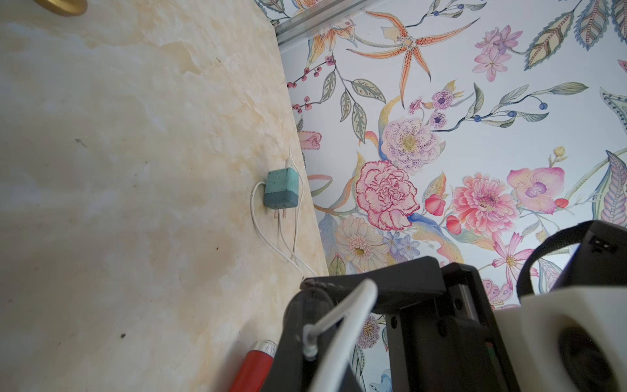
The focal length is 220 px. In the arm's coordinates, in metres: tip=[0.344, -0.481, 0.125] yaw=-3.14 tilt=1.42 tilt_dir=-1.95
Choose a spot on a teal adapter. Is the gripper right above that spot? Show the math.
Teal adapter: at (281, 187)
Going straight down, the gripper lands at: (132, 333)
Offset right in the picture: about 0.088 m
Offset up in the picture: about 0.164 m
Picture right, in the arm's axes = (cos(yaw), sin(yaw)) = (cos(-3.14), sin(-3.14)) = (-1.000, -0.002)
Picture up, in the arm's axes = (-sin(yaw), cos(yaw)) = (0.002, -1.000)
Move = offset right * picture right + offset up * picture up = 0.088 * (-1.000, -0.002) + 0.164 * (0.002, -1.000) = (-0.088, -0.164) m
New position = tip + move = (0.344, -0.481) + (-0.088, -0.164) = (0.256, -0.645) m
Distance to move = sqrt((-0.088)^2 + (-0.164)^2) = 0.186 m
Lined up (within 0.02 m)? 0.186 >= 0.02, so no
